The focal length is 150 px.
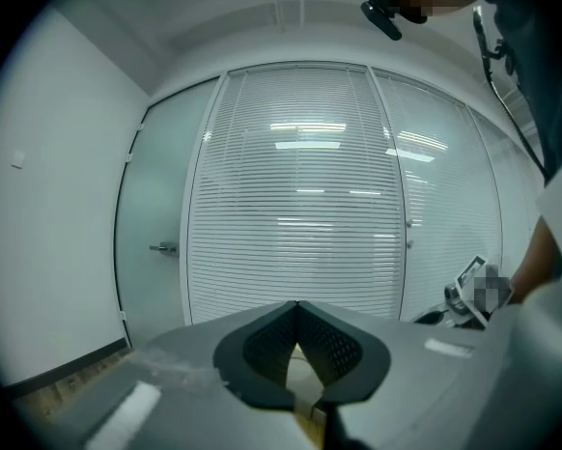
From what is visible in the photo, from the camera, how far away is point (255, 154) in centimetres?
71.2

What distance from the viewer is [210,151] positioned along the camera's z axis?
74.5cm

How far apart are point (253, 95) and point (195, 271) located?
112.2 centimetres

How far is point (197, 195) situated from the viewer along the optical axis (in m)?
0.723

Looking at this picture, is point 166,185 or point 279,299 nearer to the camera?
point 279,299

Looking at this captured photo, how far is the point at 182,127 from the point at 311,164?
0.942m

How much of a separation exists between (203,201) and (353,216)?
757mm

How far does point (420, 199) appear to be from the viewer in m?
0.571

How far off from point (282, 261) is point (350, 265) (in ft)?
1.010

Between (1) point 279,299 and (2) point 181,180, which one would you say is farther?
(2) point 181,180

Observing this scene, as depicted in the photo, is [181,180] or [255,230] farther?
[181,180]

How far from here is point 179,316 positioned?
2.328 feet

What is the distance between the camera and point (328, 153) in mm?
664

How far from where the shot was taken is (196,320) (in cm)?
66.6

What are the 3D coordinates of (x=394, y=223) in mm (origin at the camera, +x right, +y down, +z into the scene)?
(546, -6, 590)

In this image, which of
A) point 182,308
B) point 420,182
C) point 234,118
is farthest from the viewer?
point 234,118

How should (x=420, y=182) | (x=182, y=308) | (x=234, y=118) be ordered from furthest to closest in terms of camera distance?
1. (x=234, y=118)
2. (x=182, y=308)
3. (x=420, y=182)

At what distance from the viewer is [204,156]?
0.740m

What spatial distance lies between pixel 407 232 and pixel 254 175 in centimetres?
81.3

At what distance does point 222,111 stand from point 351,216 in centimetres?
100.4

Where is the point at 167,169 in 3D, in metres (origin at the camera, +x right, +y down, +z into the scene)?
(-0.749, -0.361, 0.798)

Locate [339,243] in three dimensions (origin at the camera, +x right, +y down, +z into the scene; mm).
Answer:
(261, 85, 620)

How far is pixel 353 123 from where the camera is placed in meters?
0.658
